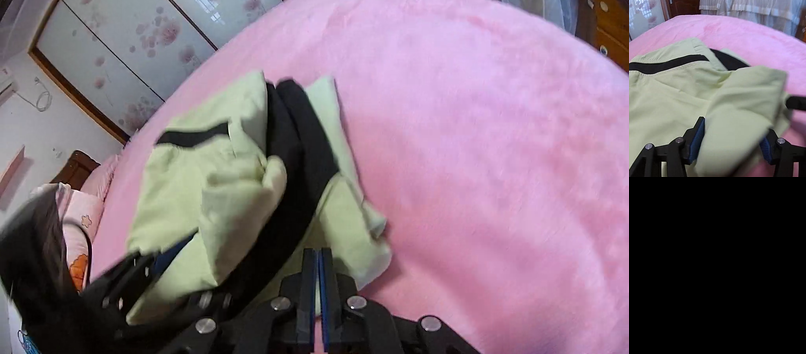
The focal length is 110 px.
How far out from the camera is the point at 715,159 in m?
0.076

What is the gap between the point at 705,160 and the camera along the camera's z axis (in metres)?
0.076

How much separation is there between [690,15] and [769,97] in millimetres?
1082

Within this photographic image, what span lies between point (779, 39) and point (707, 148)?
0.407 m

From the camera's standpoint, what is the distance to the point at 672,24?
2.455 ft

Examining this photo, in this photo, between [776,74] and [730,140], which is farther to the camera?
[776,74]

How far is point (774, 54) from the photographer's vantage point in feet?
0.845

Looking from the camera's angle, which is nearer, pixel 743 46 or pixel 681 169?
pixel 681 169

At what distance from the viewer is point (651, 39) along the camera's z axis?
594 millimetres

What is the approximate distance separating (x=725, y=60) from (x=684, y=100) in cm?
11.9

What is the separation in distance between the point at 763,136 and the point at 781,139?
17 mm

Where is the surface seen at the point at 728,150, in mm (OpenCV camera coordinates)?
(8, 51, 79)

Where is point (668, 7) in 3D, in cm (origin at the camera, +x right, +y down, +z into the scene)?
(-116.5, -181.0, 177.0)

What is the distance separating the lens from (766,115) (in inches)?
3.91

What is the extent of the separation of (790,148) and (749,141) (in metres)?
0.035

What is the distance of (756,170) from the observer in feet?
0.305

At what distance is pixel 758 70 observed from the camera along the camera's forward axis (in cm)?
12.4

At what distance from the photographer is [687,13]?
2.180 metres

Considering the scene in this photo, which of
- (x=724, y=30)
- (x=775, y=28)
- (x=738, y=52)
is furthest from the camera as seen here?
(x=775, y=28)

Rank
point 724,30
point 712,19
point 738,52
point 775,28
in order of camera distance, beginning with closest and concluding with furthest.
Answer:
point 738,52 < point 724,30 < point 712,19 < point 775,28

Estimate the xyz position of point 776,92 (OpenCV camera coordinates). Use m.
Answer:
(0.065, 0.004, 0.107)

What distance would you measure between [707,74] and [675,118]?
0.255 ft

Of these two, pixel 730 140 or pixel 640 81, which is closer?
pixel 730 140
